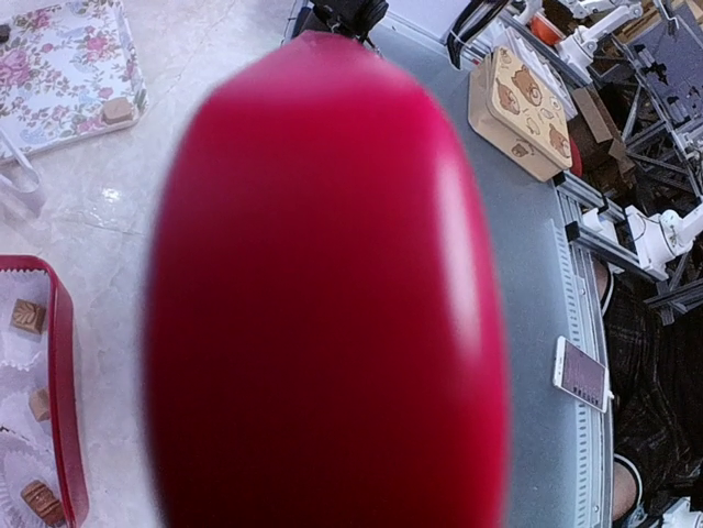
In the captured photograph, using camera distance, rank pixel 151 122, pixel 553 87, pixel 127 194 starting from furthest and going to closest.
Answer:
1. pixel 553 87
2. pixel 151 122
3. pixel 127 194

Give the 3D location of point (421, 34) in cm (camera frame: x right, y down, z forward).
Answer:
(12.0, -40.3, 59.3)

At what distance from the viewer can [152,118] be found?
31.7cm

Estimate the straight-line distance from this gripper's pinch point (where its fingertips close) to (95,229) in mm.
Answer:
274

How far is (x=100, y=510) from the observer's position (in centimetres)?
19.4

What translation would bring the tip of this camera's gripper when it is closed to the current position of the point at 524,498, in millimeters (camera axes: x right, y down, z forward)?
(197, 219, 268)

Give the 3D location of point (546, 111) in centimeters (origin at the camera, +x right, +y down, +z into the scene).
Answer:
(33.2, -26.2, 57.4)

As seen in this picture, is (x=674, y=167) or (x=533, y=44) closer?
(x=533, y=44)

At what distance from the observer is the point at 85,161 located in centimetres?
27.0

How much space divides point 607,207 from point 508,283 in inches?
16.17

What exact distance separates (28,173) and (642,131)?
160.17 inches

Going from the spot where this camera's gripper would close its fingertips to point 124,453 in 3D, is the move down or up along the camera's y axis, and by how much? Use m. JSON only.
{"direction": "down", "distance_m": 0.083}

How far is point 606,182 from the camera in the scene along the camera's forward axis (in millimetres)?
2415

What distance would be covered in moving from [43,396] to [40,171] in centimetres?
18.4

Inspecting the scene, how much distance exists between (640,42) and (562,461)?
4.41 meters

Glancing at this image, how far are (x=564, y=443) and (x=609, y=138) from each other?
2.62 meters

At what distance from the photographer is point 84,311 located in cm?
23.7

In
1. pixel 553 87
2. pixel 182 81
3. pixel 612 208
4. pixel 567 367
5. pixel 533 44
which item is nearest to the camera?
pixel 182 81

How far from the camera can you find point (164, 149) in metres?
0.31

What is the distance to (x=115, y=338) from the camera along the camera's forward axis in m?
0.24

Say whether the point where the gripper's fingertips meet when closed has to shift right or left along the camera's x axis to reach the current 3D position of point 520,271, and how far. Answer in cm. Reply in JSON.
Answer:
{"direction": "right", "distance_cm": 22.0}

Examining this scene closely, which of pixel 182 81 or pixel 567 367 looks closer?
pixel 182 81

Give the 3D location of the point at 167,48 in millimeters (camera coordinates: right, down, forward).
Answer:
(-204, -238, 350)

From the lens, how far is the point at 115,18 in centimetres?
32.5

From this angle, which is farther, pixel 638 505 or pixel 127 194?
pixel 638 505

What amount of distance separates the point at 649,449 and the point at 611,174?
245.3 centimetres

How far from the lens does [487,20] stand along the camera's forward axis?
21.76 inches
